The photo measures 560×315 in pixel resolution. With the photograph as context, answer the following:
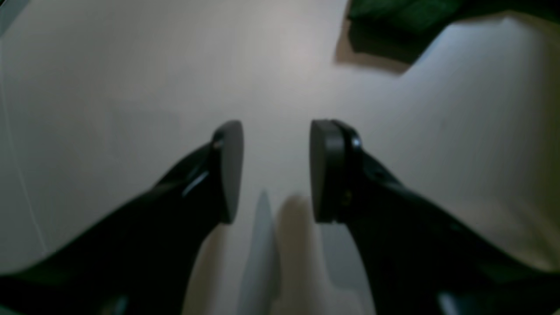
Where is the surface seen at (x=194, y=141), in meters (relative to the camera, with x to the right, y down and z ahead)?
(-0.060, -0.012, 0.159)

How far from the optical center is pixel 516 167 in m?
0.114

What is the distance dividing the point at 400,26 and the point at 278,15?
3.19 inches

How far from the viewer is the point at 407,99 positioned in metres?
0.133

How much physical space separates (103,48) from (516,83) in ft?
0.951

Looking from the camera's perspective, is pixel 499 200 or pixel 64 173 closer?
pixel 499 200

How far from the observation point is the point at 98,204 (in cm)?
16.6

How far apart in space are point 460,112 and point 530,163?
39 mm

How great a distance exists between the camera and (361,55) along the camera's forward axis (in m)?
0.145

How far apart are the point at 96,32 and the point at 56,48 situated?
0.152ft

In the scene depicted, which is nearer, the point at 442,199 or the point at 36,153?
the point at 442,199

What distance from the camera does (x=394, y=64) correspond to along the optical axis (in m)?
0.139

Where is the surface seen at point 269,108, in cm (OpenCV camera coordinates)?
(-1.0, -3.3, 15.1)

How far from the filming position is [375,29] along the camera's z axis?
0.143m

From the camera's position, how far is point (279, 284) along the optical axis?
0.128 metres

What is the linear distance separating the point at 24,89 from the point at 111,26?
101mm

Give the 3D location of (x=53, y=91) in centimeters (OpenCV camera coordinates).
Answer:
(-19.9, -5.9, 20.1)

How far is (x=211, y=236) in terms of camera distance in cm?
14.3

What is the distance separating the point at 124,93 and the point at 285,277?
17.8 centimetres

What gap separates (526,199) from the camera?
0.110m

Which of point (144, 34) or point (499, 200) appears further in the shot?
point (144, 34)
